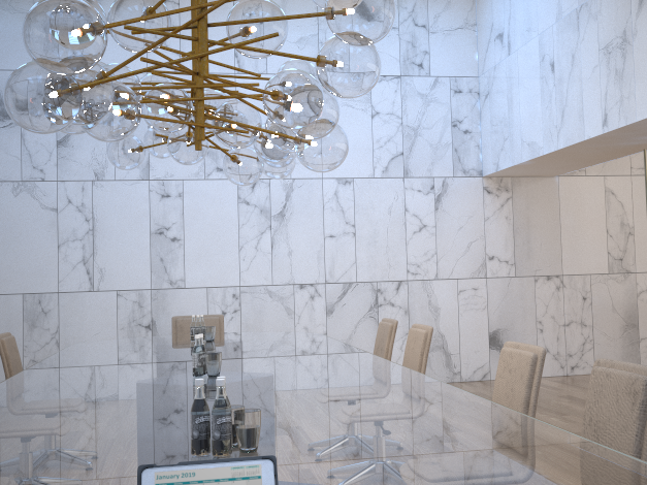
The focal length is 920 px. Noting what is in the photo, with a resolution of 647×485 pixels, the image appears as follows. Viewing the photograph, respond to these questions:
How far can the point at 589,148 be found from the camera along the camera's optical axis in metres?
8.76

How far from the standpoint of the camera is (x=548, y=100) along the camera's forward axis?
357 inches

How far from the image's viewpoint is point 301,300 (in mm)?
10828

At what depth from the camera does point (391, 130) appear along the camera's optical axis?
11066 mm

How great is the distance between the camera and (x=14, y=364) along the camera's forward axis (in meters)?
6.78

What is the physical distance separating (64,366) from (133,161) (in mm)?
1927

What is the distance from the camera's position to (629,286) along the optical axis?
11426 mm

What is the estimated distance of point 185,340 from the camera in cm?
784

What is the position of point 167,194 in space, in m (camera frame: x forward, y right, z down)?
(10.66, -1.78, -0.55)

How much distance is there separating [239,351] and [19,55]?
5755 millimetres

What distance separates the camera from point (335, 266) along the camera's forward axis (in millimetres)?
10901

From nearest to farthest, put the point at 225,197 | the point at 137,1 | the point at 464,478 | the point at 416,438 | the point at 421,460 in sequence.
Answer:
the point at 464,478 < the point at 421,460 < the point at 416,438 < the point at 137,1 < the point at 225,197

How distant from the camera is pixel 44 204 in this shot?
10.5 m

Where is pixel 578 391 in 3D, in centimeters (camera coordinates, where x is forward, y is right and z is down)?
(977, 276, 161)

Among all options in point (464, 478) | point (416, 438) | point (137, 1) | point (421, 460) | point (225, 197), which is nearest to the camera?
point (464, 478)

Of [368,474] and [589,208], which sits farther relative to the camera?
[589,208]

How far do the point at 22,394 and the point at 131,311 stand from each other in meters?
6.29

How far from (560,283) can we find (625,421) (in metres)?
8.55

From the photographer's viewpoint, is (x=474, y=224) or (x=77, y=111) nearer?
(x=77, y=111)

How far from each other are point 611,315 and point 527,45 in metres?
3.80

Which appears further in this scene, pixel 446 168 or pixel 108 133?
pixel 446 168

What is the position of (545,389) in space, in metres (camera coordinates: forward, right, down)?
(10.05, 2.46, 1.63)

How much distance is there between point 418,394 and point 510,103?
701 cm
